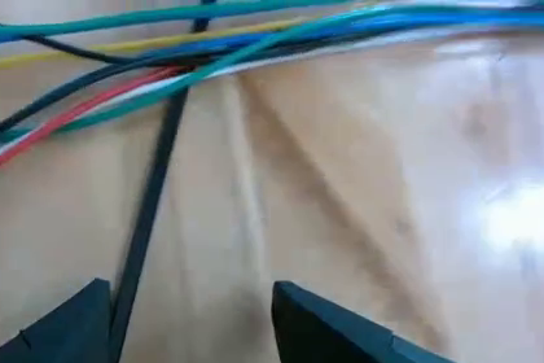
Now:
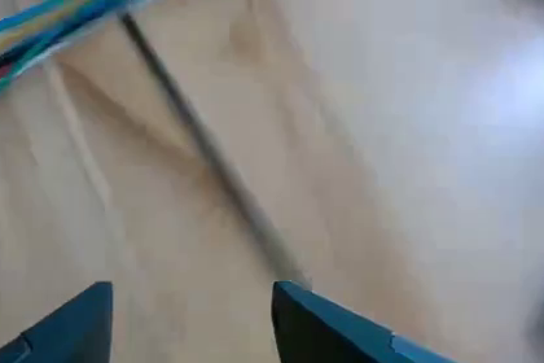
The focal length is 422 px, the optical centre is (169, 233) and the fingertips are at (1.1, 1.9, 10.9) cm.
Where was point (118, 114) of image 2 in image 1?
[296, 160]
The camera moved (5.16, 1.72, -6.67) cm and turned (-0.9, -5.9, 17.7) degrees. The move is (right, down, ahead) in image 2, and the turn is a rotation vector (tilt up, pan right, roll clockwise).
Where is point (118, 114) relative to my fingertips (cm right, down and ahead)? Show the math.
In image 1: (296, 160)
Lens distortion: small
Corrected for the turn = (296, 160) rotated by (0.9, 5.9, -17.7) degrees = (314, 107)
Disparity in x = 314 - 118 = 196 px
Pixels from centre = 314 - 169 = 145 px
Depth = (focal length * move right - pixels from centre * move ahead) / disparity = (422 * 5.16 - 145 * (-6.67)) / 196 = (2177.52 - (-967.15)) / 196 = 3144.67 / 196 = 16.0 cm
Right of the camera = (x - centre x) * depth / focal length = (118 - 169) * 16.0 / 422 = -1.9 cm
Down from the camera = (y - centre y) * depth / focal length = (114 - 233) * 16.0 / 422 = -4.5 cm
Offset = (right, down, depth) - fingertips = (-1.9, -4.5, 16.0) - (1.1, 1.9, 10.9) = (-3.0, -6.4, 5.1) cm
Would closing now pinch that exact spot? no
